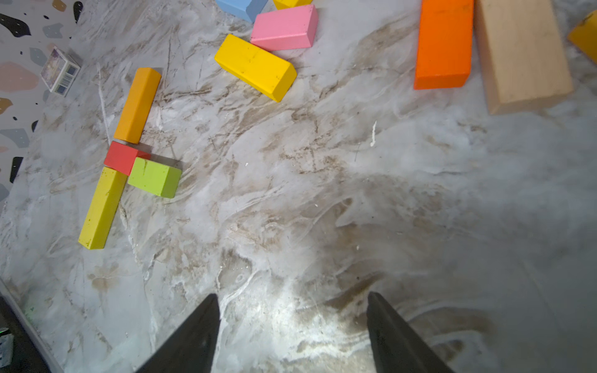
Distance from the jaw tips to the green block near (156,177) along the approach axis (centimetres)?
13.2 centimetres
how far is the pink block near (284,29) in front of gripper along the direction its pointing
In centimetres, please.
16.1 centimetres
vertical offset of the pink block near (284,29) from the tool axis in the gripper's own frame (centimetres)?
Up 12.1 centimetres
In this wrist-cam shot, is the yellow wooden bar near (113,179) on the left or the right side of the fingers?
Left
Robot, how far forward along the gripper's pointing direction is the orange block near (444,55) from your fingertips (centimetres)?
9.0 centimetres
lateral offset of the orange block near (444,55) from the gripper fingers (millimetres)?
Right 94 millimetres
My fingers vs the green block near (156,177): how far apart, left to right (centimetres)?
Left 14.3 centimetres
